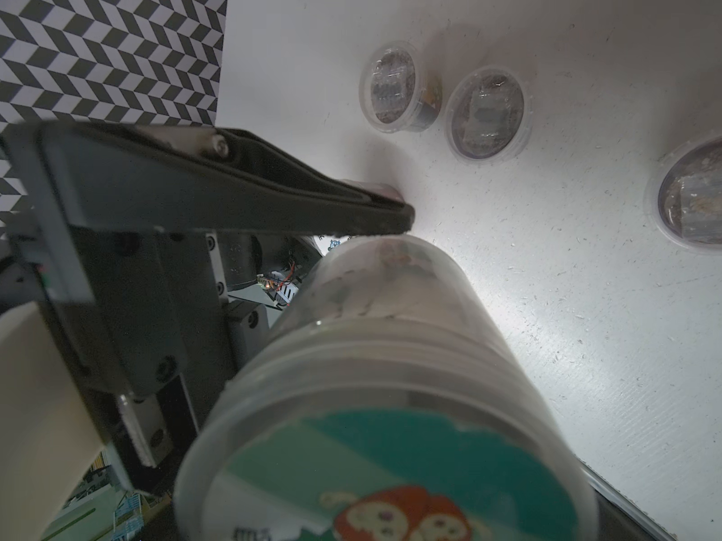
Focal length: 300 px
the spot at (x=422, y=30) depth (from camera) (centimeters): 32.0
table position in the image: (x=608, y=304)
